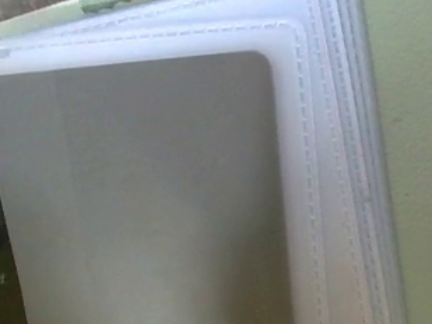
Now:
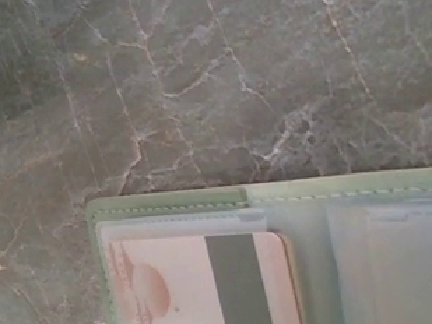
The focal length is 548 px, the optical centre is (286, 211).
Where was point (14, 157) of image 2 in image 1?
out of view
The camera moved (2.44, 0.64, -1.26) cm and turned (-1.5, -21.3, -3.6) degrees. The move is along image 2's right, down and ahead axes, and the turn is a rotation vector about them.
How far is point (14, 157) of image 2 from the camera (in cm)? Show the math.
In image 1: out of view, so can't triangulate
Depth by eye ≈ 16.9 cm
